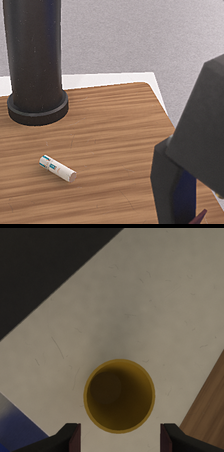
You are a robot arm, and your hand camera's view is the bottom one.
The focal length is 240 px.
How far back from the lens is the cup at (119, 396)? Report lengths in inches. Digits only.

12.7

Pixel (14, 252) from the cup at (119, 396), distance? Report lengths in inches. Digits only.

9.8

From this vantage point, how far off is pixel (3, 275)? Report lengths in inches. Digits only.

14.4

I want to know how far pixel (143, 302) is from the camera. Report lengths in inches. Digits only.

13.7

From pixel (98, 348), how far is pixel (99, 288)? Report lengths in inches. Digits only.

3.3

What is the depth value of pixel (14, 252)? Report lengths in inches. Digits only.

13.4

distance from camera to pixel (71, 373)? Report lengths in inches. Digits only.

12.6

